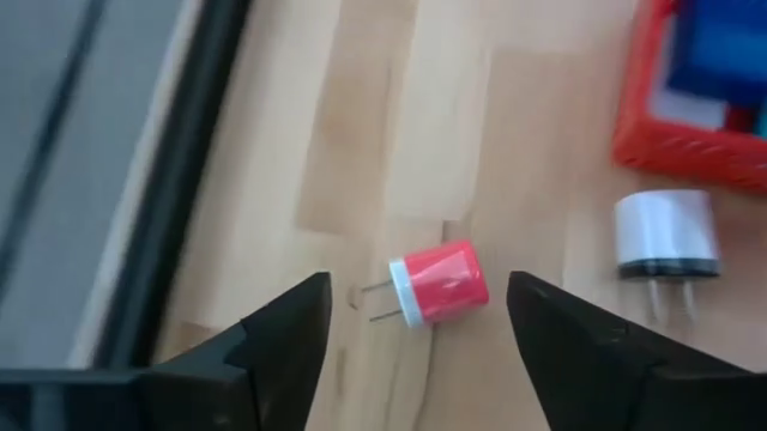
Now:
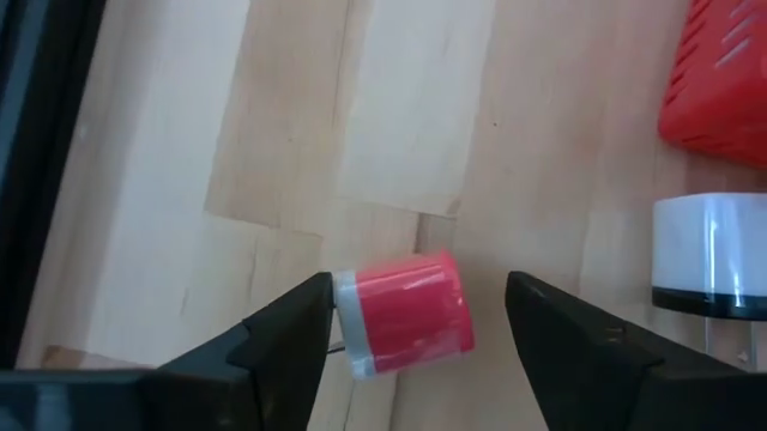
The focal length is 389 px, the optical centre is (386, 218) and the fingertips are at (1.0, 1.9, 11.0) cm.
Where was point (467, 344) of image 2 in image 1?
[484, 299]
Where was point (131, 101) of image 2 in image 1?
[242, 159]
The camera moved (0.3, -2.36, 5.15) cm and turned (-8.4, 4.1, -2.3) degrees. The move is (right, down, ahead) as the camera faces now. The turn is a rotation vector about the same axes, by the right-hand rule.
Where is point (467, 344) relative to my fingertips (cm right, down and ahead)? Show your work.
Same point in image 1: (484, 299)
Lens distortion: small
Without the rotation = (484, 299) rotated by (8.4, -4.1, 2.3) degrees = (451, 243)
Disparity in y = 243 − 344 = -101 px
Pixels from centre = 243 − 218 = 25 px
Depth = (focal length × move down − pixels from centre × move ahead) / disparity = (389 × (-2.36) − 25 × 5.15) / (-101) = (-918.04 − 128.75) / (-101) = -1046.79 / (-101) = 10.4 cm
Right of the camera = (x − centre x) × depth / focal length = (467 − 386) × 10.4 / 389 = 2.2 cm
Down from the camera = (y − centre y) × depth / focal length = (344 − 218) × 10.4 / 389 = 3.4 cm
From the fingertips = (right, down, depth) − fingertips = (2.2, 3.4, 10.4) − (1.0, 1.9, 11.0) = (1.2, 1.5, -0.6) cm
Between the fingers? maybe
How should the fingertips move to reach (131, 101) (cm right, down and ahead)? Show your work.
Same point in image 1: (242, 159)
Lens distortion: small
Without the rotation = (242, 159) rotated by (8.4, -4.1, 2.3) degrees = (207, 89)
Disparity in x = 207 − 131 = 76 px
Pixels from centre = 207 − 386 = -179 px
Depth = (focal length × move right − pixels from centre × move ahead) / disparity = (389 × 0.3 − (-179) × 5.15) / 76 = (116.7 − (-921.85)) / 76 = 1038.55 / 76 = 13.7 cm
Right of the camera = (x − centre x) × depth / focal length = (131 − 386) × 13.7 / 389 = -9.0 cm
Down from the camera = (y − centre y) × depth / focal length = (101 − 218) × 13.7 / 389 = -4.1 cm
From the fingertips = (right, down, depth) − fingertips = (-9.0, -4.1, 13.7) − (1.0, 1.9, 11.0) = (-10.0, -6.0, 2.7) cm
Between the fingers? no
